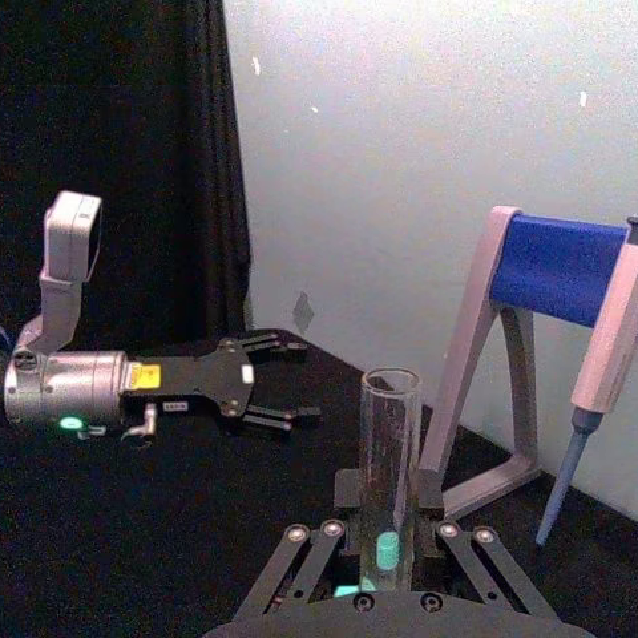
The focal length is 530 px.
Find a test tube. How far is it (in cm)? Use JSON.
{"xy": [390, 404], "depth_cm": 13.1}
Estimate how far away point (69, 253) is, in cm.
30.7
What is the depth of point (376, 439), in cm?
13.5
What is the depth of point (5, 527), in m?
0.44
